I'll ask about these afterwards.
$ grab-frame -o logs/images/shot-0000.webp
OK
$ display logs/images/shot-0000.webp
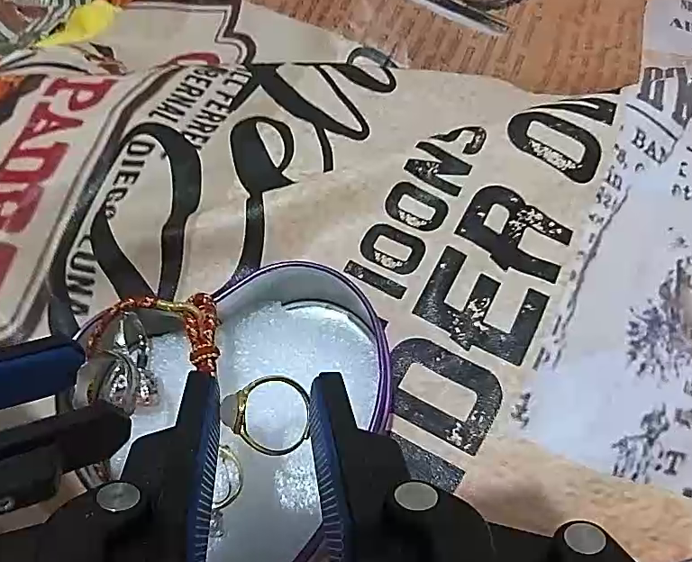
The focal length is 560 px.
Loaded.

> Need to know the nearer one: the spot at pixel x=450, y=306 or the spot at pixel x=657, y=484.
the spot at pixel x=657, y=484
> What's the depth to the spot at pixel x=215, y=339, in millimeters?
152 millimeters
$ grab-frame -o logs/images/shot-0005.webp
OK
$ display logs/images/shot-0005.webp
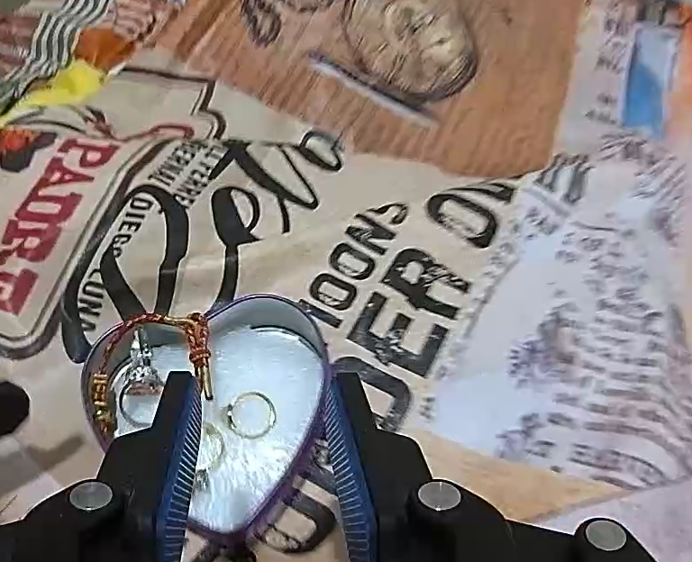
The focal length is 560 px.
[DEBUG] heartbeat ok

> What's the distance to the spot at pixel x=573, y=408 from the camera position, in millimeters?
234 millimeters
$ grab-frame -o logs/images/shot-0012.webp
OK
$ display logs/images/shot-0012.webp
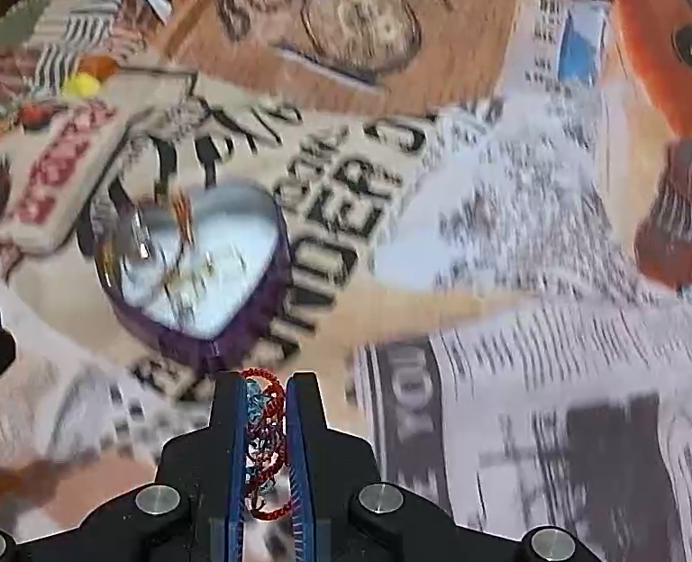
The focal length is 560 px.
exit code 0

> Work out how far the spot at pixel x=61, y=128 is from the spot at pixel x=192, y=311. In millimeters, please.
207 millimeters
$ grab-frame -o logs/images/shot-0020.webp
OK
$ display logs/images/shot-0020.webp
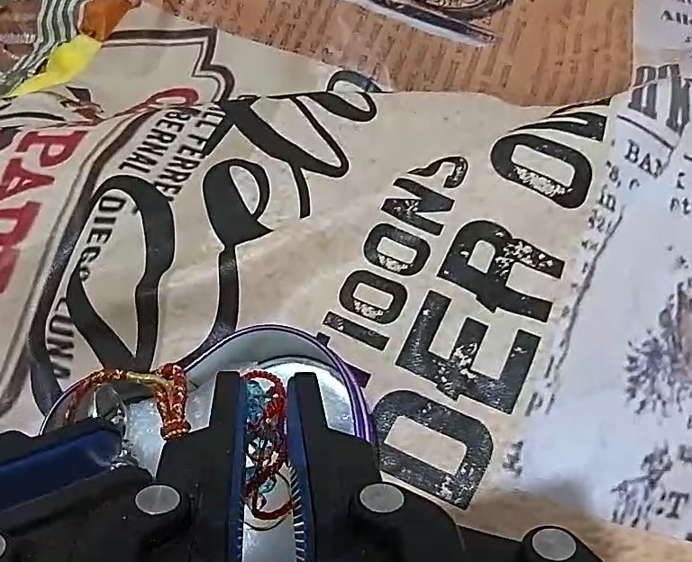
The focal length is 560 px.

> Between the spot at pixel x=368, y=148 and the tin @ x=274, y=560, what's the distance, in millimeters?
183 millimeters
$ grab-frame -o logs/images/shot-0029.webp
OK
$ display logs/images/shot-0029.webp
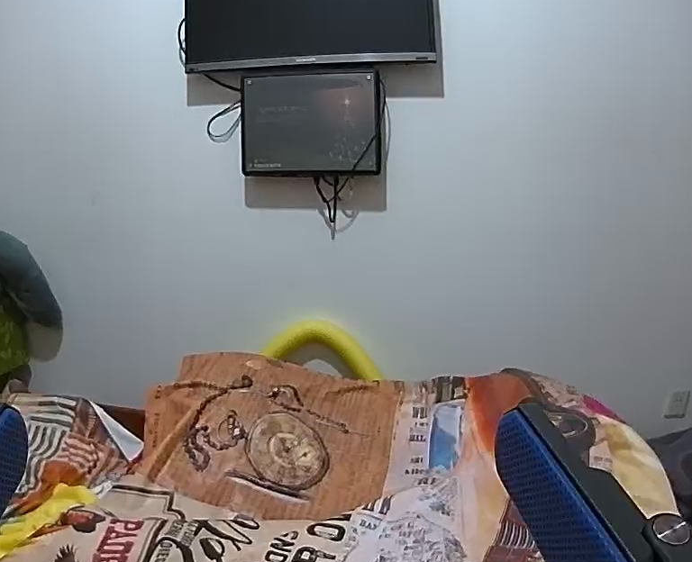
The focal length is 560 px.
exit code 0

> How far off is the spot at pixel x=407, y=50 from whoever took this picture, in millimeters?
1428 millimeters
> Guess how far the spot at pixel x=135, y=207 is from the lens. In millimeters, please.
1666 millimeters
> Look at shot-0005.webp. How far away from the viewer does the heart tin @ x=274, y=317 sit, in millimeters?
233 millimeters
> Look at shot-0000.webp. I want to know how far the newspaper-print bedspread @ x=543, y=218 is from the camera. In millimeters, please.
198 millimeters
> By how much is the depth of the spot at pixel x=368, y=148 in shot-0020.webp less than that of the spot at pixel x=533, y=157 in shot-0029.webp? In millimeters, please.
1259 millimeters
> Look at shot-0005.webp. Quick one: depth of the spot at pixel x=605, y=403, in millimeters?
232 millimeters
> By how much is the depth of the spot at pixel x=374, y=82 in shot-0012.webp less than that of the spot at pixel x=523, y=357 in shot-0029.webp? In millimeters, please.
1107 millimeters
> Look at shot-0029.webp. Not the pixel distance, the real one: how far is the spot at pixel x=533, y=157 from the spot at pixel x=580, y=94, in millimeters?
244 millimeters
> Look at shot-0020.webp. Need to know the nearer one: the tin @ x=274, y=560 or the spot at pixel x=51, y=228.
the tin @ x=274, y=560
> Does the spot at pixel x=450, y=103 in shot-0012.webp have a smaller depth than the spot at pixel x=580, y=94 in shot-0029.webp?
yep
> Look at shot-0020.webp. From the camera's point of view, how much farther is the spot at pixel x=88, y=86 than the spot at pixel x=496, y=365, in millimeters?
165 millimeters
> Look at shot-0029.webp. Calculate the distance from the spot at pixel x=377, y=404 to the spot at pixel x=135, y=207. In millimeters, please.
1093 millimeters
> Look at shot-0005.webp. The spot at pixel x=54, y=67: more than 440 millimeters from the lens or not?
yep
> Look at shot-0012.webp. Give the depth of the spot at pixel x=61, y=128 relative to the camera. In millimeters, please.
355 millimeters
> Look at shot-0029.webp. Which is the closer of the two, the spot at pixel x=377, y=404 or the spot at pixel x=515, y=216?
the spot at pixel x=377, y=404
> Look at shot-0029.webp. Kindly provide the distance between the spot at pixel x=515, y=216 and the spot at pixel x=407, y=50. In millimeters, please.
555 millimeters
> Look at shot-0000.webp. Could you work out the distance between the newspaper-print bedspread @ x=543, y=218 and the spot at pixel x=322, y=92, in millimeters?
132 millimeters
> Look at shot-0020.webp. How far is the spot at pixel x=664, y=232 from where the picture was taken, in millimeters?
189 millimeters
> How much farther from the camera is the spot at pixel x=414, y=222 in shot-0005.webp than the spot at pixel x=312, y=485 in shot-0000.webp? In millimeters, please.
145 millimeters
